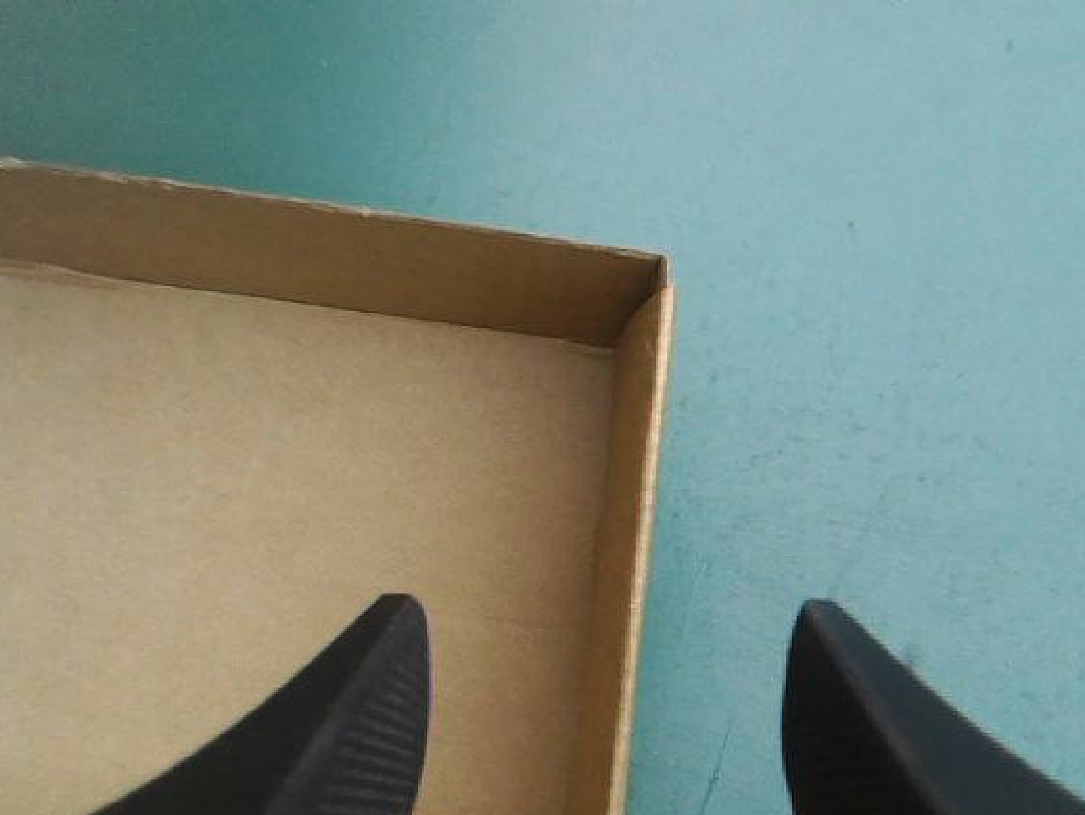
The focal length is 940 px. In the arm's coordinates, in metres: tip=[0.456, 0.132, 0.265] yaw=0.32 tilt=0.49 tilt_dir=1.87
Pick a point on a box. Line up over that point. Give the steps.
Box: at (275, 413)
Going straight down, the gripper lands at: (593, 591)
Gap right in the image ≈ -0.101 m
Gap up in the image ≈ 0.052 m
Image right, in the arm's axes = (cos(yaw), sin(yaw)) = (cos(0.32), sin(0.32)) = (0.949, 0.315)
Image up, in the arm's axes = (-sin(yaw), cos(yaw)) = (-0.315, 0.949)
Move = gap right · image right + gap up · image up = -0.101 · (0.949, 0.315) + 0.052 · (-0.315, 0.949) = (-0.112, 0.018) m
Goal = tip + move = (0.456, 0.132) + (-0.112, 0.018) = (0.344, 0.150) m
Distance to move = √((-0.112)² + 0.018²) = 0.113 m
Lined up already (within 0.02 m)? 0.113 ≥ 0.02, so no
